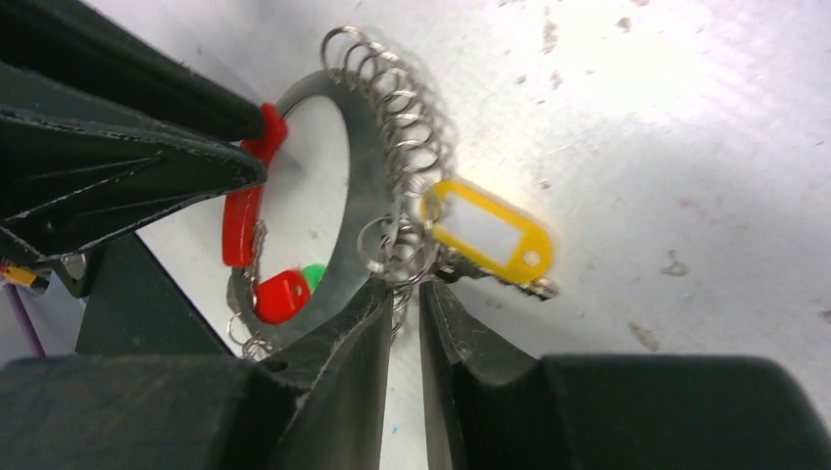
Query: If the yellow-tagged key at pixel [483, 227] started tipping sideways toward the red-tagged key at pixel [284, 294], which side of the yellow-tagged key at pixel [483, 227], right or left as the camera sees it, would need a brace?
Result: Left
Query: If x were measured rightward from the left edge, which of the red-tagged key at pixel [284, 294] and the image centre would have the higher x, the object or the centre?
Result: The centre
